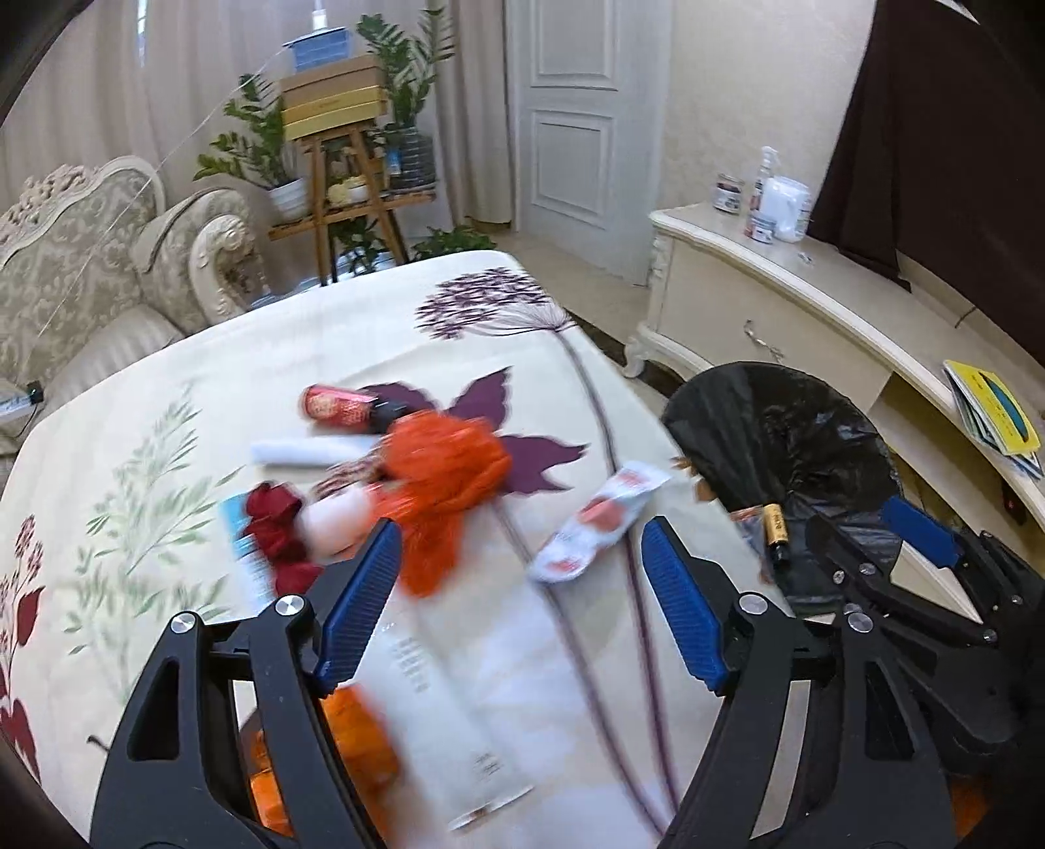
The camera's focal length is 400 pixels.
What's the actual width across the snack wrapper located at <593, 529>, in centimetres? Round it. 2 cm
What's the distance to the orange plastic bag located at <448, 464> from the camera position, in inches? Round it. 7 in
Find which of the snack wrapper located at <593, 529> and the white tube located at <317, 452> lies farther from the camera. the white tube
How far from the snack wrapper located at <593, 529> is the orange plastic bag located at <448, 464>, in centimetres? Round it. 7 cm
